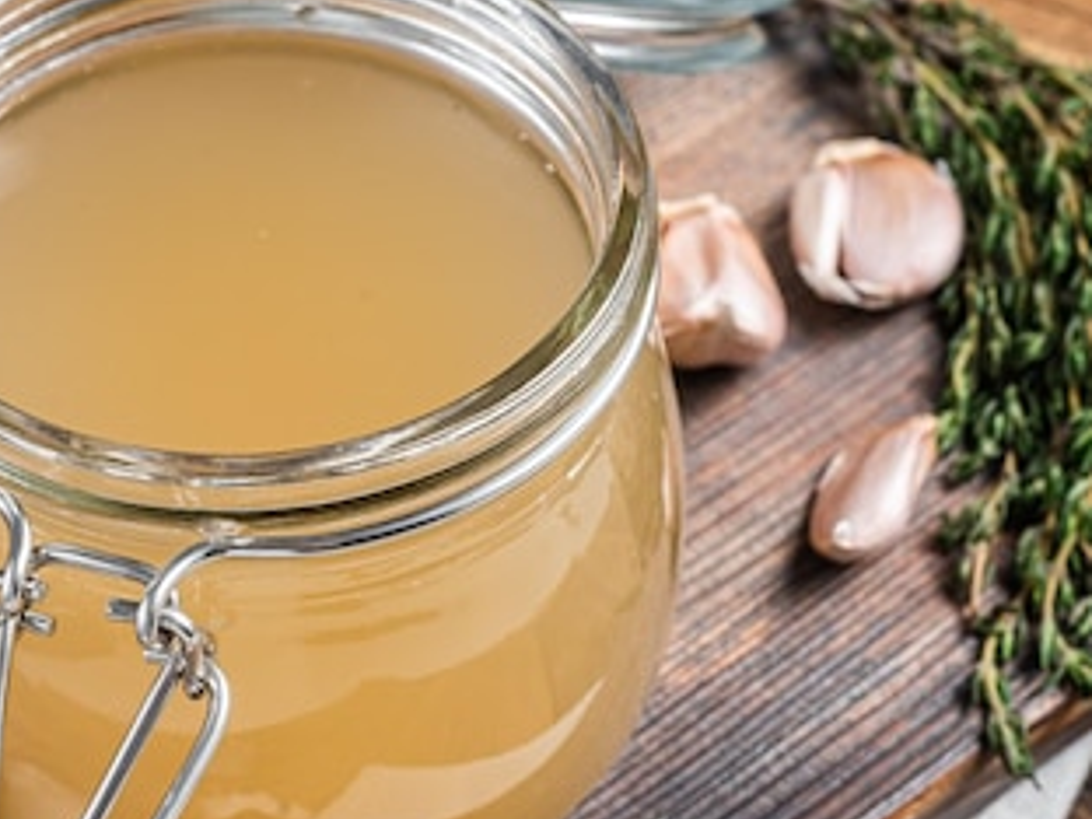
The wire bail closure seen at <1, 645> lies at a distance from the garlic clove seen at <873, 225> of about 188 mm.
From where the picture was taken, the wire bail closure is about 544 mm away.
The direct distance between the spot at <883, 526> and the spot at <834, 582> works out to 11 mm.
From where the picture was taken, the garlic clove seen at <873, 225> is about 676 mm away.
From the spot at <15, 652> to the spot at <1086, 22> it is 285 mm.
Of the spot at <834, 582> and the spot at <1086, 22>, the one sitting further away is the spot at <1086, 22>.
